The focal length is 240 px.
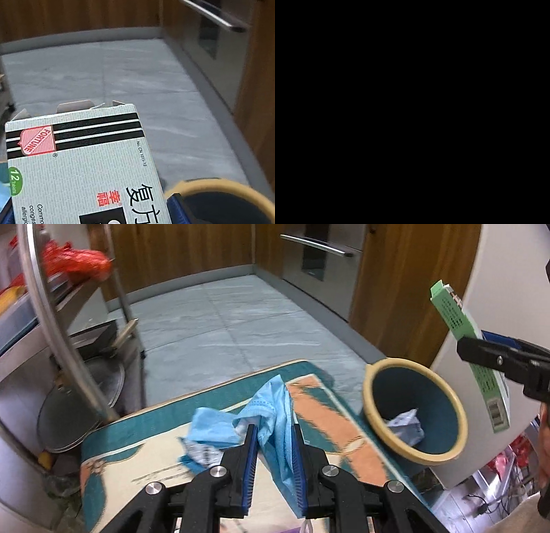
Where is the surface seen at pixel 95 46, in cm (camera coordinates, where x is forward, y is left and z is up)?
(160.0, 27.5, 45.8)

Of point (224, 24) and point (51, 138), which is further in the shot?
point (224, 24)

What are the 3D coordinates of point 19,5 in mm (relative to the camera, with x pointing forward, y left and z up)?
(1395, 767, 760)

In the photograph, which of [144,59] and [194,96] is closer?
[194,96]

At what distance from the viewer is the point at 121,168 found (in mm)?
106

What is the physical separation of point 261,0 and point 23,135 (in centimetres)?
65.1

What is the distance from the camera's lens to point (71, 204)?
93 mm

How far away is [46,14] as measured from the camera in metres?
1.478

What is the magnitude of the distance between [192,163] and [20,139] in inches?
27.99

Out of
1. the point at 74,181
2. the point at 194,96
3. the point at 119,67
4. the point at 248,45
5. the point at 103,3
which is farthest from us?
the point at 103,3

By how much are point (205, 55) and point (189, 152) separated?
428 mm

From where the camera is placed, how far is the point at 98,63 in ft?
4.478

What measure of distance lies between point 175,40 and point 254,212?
3.907 feet

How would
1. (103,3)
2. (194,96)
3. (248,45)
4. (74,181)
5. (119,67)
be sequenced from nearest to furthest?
(74,181), (248,45), (194,96), (119,67), (103,3)

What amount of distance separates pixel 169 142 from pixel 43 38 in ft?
4.076

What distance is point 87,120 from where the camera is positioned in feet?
0.381

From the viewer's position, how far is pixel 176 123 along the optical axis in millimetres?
918

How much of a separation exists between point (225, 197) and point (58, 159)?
1.128 ft

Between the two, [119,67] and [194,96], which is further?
[119,67]

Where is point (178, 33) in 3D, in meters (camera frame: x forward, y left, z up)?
(1.313, -0.240, 0.449)

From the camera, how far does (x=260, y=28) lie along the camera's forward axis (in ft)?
1.855

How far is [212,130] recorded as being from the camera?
88.8 centimetres

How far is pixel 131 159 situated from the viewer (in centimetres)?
11.0
